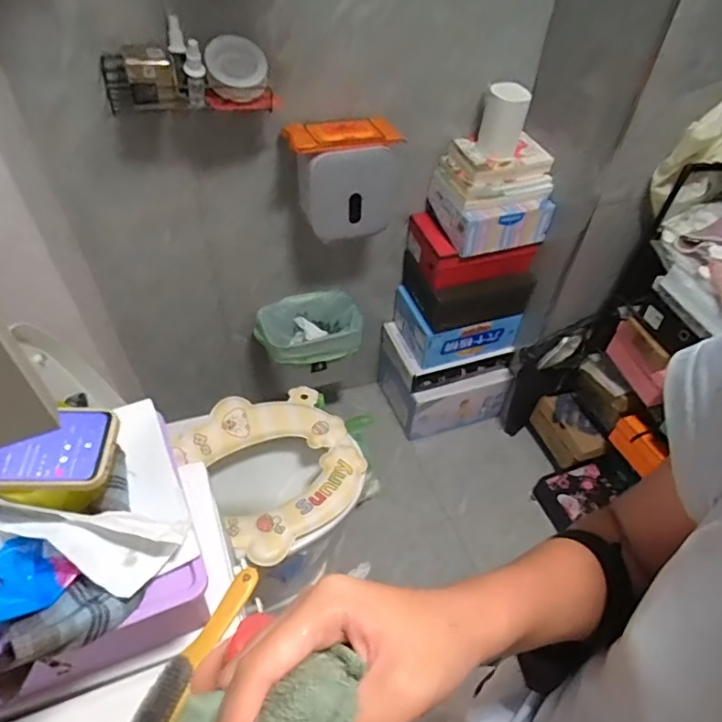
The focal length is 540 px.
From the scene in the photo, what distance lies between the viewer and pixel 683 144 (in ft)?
3.783

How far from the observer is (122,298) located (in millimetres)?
1346

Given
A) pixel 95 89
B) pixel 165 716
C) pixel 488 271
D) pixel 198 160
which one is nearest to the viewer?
pixel 165 716

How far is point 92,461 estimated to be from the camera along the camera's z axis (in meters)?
0.490

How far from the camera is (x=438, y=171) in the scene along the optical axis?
4.651ft

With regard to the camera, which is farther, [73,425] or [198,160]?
[198,160]

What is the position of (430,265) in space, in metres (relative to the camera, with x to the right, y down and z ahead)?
(0.182, -0.240, 1.427)

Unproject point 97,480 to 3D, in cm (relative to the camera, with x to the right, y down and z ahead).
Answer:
(-23.4, 10.9, 48.2)

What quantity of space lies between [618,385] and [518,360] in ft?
0.995

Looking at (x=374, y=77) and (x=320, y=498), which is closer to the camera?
(x=320, y=498)

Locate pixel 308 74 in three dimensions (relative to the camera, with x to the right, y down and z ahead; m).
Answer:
(-0.112, -0.619, 1.283)

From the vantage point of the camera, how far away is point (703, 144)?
1.155 metres

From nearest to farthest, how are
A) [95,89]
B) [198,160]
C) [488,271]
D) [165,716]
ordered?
[165,716]
[95,89]
[198,160]
[488,271]

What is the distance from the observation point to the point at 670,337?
131.2 cm

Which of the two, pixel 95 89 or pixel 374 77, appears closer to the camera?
pixel 95 89

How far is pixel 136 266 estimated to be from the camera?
1339 mm

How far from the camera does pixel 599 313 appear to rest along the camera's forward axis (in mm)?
1522

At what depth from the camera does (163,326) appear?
4.698 feet

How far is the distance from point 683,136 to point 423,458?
3.428 ft

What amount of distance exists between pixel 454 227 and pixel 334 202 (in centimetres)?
31.8

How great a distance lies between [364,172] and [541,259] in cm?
55.9

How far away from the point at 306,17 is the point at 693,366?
1.132 meters

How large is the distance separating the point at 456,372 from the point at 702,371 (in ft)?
4.531
